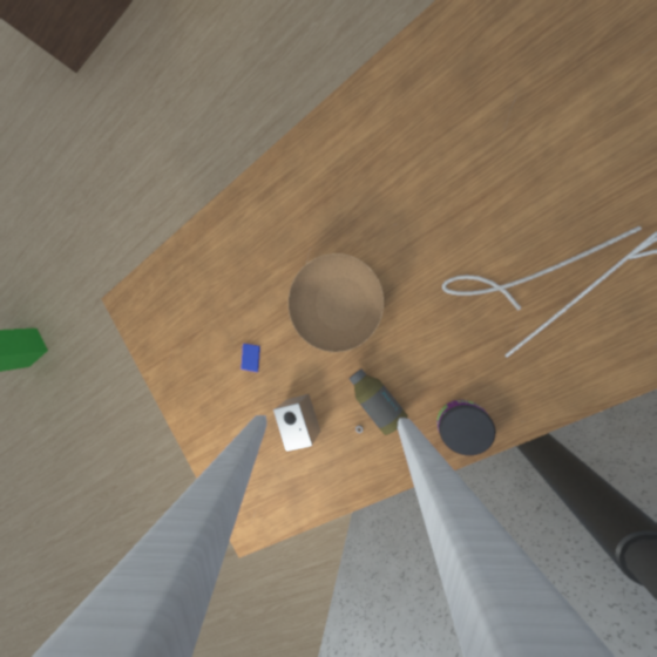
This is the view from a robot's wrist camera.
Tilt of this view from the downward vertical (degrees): 15
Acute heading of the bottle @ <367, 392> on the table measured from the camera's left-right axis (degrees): 50
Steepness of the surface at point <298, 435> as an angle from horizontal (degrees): 1
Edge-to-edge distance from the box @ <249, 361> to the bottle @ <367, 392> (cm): 19.5
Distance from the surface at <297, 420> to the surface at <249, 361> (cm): 16.3
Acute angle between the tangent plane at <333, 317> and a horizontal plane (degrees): 0
